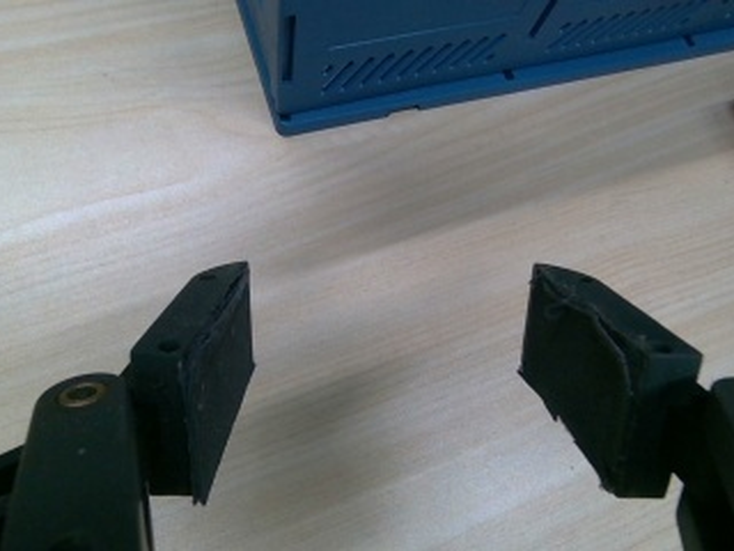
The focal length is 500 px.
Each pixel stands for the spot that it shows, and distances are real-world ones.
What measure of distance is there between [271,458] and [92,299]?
6.6 cm

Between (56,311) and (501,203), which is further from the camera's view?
(501,203)

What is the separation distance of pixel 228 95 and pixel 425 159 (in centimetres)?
6.9

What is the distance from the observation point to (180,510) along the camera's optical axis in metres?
0.123

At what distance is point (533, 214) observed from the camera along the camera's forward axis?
0.557 feet

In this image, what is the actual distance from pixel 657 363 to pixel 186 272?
118 mm

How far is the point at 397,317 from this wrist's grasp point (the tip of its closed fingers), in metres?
0.038

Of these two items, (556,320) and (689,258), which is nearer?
(556,320)

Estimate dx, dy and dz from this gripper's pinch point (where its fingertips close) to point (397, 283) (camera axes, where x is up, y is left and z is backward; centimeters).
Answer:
(0.4, -0.4, -4.0)

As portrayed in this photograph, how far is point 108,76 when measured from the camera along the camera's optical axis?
157 millimetres

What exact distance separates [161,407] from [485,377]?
104mm

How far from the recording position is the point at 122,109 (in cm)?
15.5

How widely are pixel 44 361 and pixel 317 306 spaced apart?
0.246ft

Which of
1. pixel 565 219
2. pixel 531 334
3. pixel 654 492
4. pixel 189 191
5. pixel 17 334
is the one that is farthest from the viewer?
pixel 565 219

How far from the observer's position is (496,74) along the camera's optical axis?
177 millimetres

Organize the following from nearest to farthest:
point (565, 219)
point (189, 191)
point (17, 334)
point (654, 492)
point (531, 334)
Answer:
1. point (654, 492)
2. point (531, 334)
3. point (17, 334)
4. point (189, 191)
5. point (565, 219)

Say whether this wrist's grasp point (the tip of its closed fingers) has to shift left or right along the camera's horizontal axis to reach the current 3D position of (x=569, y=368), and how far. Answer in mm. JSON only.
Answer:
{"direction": "right", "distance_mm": 29}

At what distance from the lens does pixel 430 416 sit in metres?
0.142

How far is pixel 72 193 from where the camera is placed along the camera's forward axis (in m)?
0.143

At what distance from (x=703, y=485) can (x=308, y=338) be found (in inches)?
3.87

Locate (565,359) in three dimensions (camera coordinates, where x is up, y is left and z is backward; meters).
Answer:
(-0.015, -0.034, -0.088)

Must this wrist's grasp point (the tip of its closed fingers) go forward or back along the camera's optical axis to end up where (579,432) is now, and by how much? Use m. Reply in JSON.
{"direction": "back", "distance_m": 0.029}

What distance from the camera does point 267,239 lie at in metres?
0.150

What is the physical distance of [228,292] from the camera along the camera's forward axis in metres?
0.088

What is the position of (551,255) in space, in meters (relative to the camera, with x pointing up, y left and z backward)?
(0.006, -0.061, -0.166)

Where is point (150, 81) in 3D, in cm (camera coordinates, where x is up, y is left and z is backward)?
(6.4, 7.1, -16.0)

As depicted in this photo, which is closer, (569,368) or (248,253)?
(569,368)
